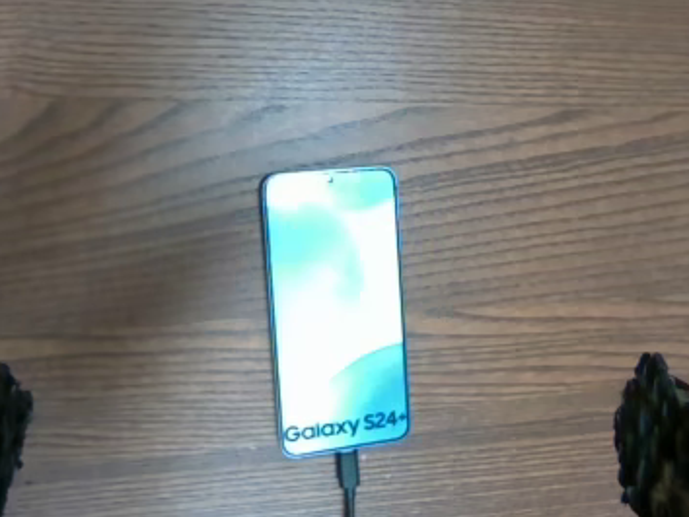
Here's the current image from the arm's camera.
Prompt: From the wrist camera view, how far is the phone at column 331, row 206 from the fingertips?
Response: Roughly 25.3 centimeters.

